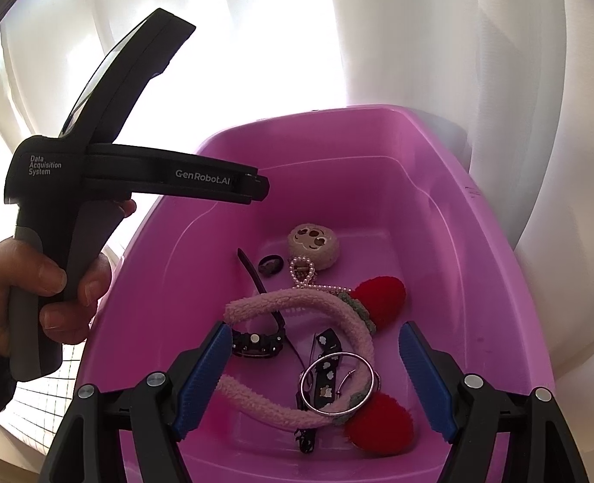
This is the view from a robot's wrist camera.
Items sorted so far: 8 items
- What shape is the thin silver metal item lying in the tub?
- A round ring
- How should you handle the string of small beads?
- Lift it gently, without tugging
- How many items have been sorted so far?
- 8 items
- distance the black watch located at (256, 341) and the fuzzy pink headband located at (271, 303)
(Unit: cm) A rough figure will do.
- Roughly 4 centimetres in a straight line.
- Is the black watch located at (256, 341) in front of the pink plastic tub located at (271, 125), as seen from the camera? Answer yes or no.
- yes
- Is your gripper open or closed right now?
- Open
